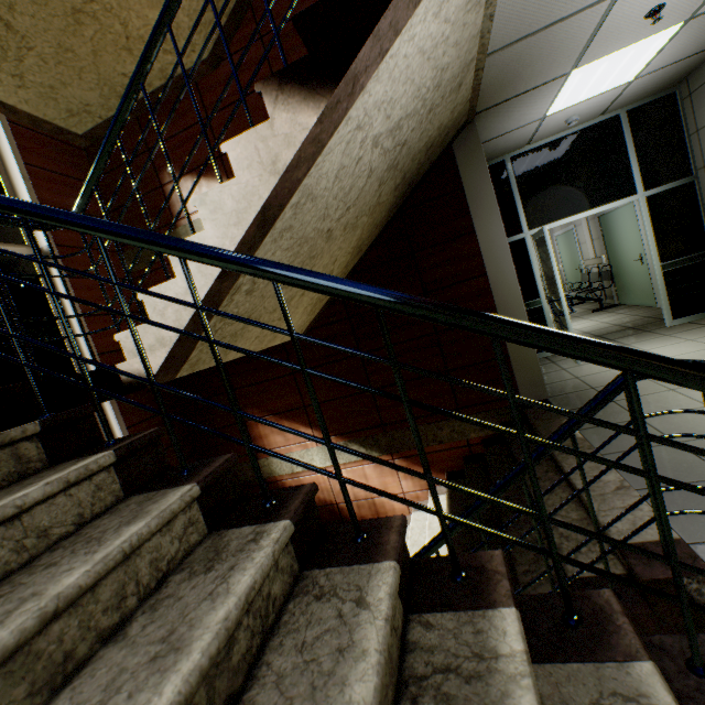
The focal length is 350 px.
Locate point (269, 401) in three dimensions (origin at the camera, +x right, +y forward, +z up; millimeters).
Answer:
(-1196, 5070, -705)

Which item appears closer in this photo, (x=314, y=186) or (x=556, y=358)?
(x=314, y=186)

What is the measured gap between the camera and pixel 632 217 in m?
6.79

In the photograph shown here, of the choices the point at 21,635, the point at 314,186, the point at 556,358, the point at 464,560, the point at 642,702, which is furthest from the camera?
the point at 556,358

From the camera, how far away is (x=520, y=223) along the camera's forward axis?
5672mm

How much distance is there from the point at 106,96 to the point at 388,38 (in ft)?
14.6

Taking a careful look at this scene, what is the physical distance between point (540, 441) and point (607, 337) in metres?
6.14

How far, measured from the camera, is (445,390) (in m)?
4.44

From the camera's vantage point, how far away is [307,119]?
168 cm

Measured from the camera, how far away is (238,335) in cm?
280

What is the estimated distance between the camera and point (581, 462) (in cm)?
173

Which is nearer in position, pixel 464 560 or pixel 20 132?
pixel 464 560

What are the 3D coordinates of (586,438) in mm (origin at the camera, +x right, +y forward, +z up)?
(2006, 3021, -741)

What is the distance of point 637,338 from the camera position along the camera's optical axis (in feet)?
17.4

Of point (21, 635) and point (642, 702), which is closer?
point (21, 635)

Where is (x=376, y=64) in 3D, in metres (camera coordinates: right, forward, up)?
(0.12, 1.74, 1.42)

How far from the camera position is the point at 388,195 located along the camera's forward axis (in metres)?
3.37

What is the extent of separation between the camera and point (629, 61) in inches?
147

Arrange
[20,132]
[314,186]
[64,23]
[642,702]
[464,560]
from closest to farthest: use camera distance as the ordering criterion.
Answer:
1. [642,702]
2. [464,560]
3. [314,186]
4. [64,23]
5. [20,132]

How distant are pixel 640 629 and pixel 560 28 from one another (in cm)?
411

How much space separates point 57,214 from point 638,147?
6.97 meters

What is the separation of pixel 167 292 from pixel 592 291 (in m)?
9.19

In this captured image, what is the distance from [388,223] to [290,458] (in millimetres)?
3517
